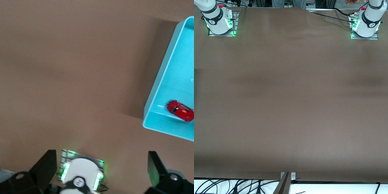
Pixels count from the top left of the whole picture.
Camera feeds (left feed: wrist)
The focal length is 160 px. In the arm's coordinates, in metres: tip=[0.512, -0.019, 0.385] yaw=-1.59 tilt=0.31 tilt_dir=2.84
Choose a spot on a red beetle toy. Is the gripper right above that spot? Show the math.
Red beetle toy: at (181, 111)
Spot straight below the gripper: (118, 71)
Offset right in the picture ≈ 0.201 m
Offset up in the picture ≈ -0.120 m
Picture right, in the arm's axes = (cos(yaw), sin(yaw)) = (cos(-1.59), sin(-1.59)) = (-0.019, -1.000)
Picture up, in the arm's axes = (-sin(yaw), cos(yaw)) = (1.000, -0.019)
Move = offset right × picture right + offset up × picture up = 0.201 × (-0.019, -1.000) + (-0.120) × (1.000, -0.019) = (-0.124, -0.199) m
Goal = tip + move = (0.512, -0.019) + (-0.124, -0.199) = (0.388, -0.218) m
Length of the move = √((-0.124)² + (-0.199)²) = 0.234 m
Lined up (within 0.02 m)? 0.234 ≥ 0.02, so no
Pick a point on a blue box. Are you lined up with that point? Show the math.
Blue box: at (160, 83)
Spot straight below the gripper: (118, 71)
Offset right in the picture ≈ 0.108 m
Offset up in the picture ≈ -0.005 m
Picture right, in the arm's axes = (cos(yaw), sin(yaw)) = (cos(-1.59), sin(-1.59)) = (-0.019, -1.000)
Picture up, in the arm's axes = (-sin(yaw), cos(yaw)) = (1.000, -0.019)
Move = offset right × picture right + offset up × picture up = 0.108 × (-0.019, -1.000) + (-0.005) × (1.000, -0.019) = (-0.007, -0.108) m
Goal = tip + move = (0.512, -0.019) + (-0.007, -0.108) = (0.505, -0.127) m
Length of the move = √((-0.007)² + (-0.108)²) = 0.108 m
Lined up (within 0.02 m)? 0.108 ≥ 0.02, so no
